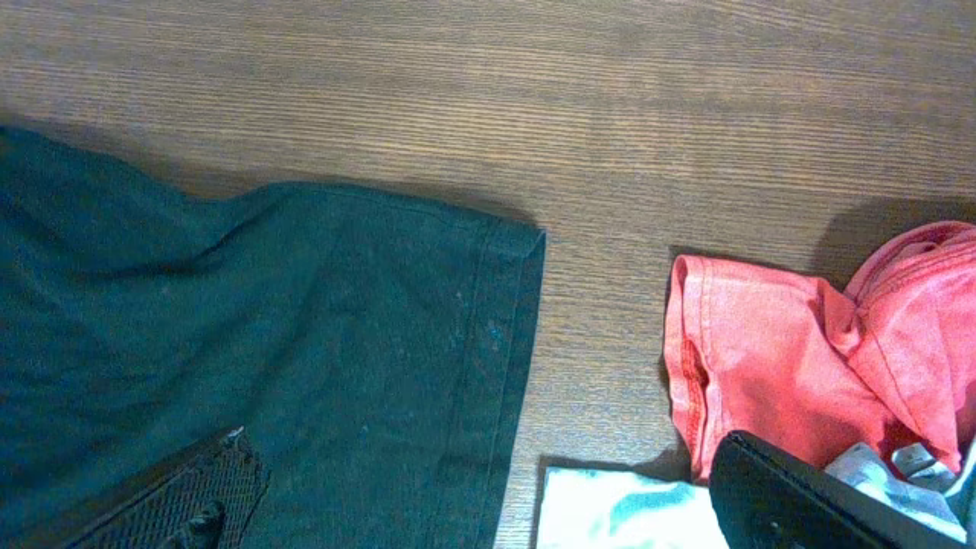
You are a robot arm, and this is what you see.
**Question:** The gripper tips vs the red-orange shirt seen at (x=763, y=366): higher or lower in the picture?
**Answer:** lower

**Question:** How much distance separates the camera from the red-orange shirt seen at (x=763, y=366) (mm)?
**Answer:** roughly 261 millimetres

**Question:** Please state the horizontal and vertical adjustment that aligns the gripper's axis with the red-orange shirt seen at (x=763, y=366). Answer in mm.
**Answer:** right 148 millimetres / down 83 millimetres

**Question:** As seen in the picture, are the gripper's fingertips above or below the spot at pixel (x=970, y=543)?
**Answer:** above

